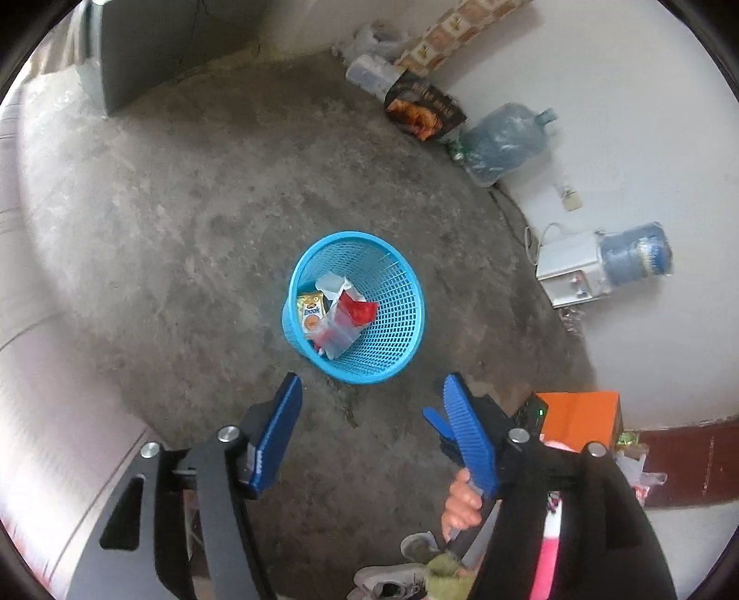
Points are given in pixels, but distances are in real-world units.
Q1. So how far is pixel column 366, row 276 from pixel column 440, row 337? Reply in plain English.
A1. About 0.368 m.

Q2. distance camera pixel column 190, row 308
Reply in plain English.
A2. It's 0.507 m away.

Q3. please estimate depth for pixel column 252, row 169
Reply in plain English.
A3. 0.616 m or so.

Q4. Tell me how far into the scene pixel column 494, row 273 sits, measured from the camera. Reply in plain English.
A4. Somewhere near 1.065 m.

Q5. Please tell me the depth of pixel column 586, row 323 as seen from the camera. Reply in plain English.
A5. It's roughly 1.450 m from the lens.

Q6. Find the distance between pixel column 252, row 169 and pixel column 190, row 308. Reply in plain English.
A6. About 0.378 m, straight-line.

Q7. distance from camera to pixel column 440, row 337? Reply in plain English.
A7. I'd estimate 0.848 m.

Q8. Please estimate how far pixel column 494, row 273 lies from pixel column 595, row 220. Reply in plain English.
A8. Roughly 0.707 m.

